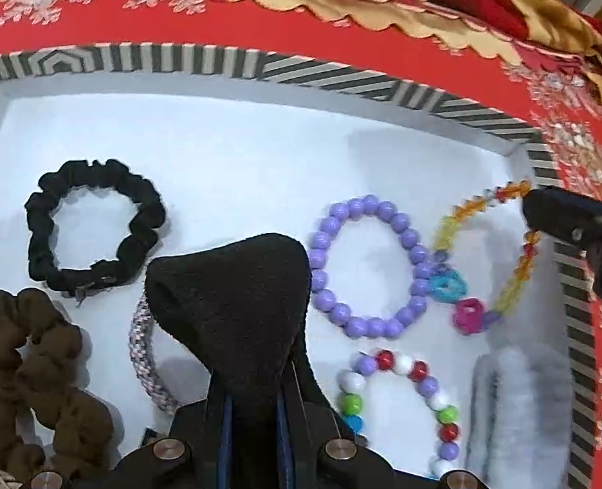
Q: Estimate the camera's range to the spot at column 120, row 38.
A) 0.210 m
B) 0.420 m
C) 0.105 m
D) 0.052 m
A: A) 0.210 m
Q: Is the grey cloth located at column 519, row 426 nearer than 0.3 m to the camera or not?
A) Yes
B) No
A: A) Yes
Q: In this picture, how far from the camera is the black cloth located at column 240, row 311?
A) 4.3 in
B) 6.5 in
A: A) 4.3 in
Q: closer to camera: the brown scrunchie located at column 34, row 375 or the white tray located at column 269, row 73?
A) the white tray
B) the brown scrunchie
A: B) the brown scrunchie
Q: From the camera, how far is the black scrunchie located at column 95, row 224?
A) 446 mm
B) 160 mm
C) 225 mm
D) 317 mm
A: B) 160 mm
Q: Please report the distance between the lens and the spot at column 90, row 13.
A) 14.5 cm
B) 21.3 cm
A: B) 21.3 cm
